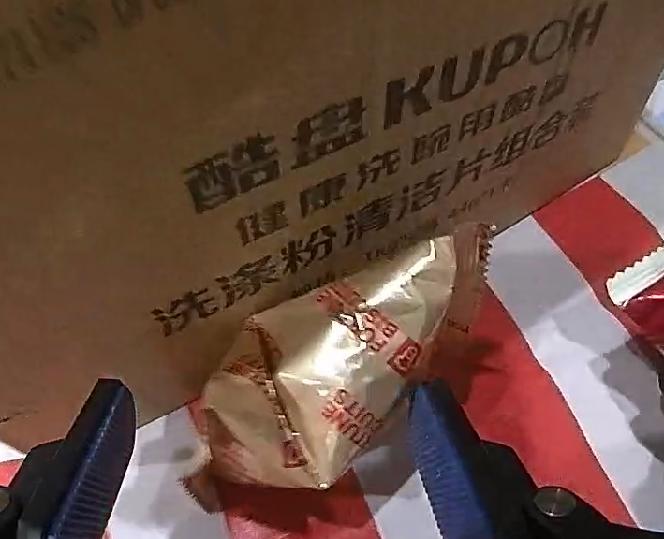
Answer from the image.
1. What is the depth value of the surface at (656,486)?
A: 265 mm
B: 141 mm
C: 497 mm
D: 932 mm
B: 141 mm
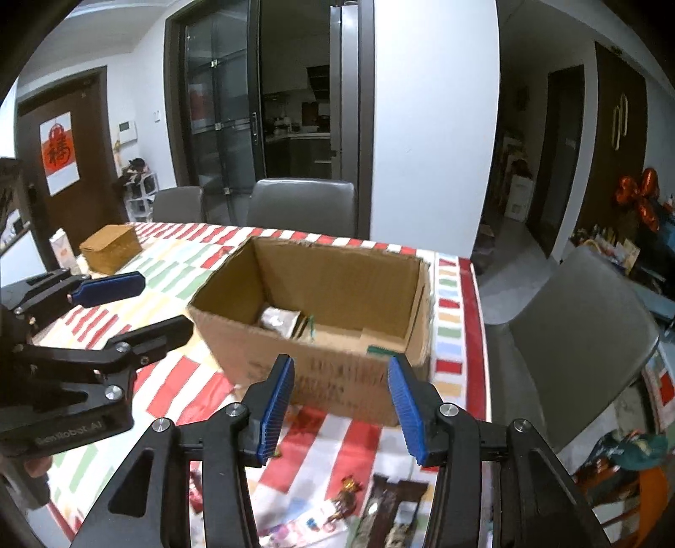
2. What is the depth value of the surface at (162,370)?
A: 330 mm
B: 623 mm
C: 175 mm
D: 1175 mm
A: 330 mm
